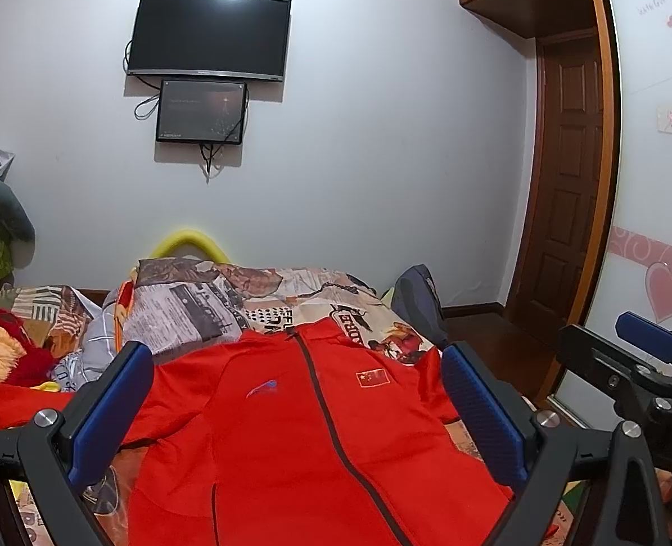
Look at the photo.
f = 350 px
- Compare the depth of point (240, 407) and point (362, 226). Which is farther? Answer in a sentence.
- Point (362, 226) is farther.
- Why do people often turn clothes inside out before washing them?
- It helps protect the outer side from fading and wear.
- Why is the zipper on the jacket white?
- It's actually black.
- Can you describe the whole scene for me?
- A red jacket lies spread over a bed with patterned bedding, and more fabric is piled to the left. Two dark screens hang on the pale wall behind it, and a brown wooden door stands on the right. Black gripper parts with blue pads reach in from both sides.
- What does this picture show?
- A red zip-up jacket is spread out on a bed in a room, with dark and blue gripper fingers at the sides of the view.
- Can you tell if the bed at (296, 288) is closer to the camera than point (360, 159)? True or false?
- True.
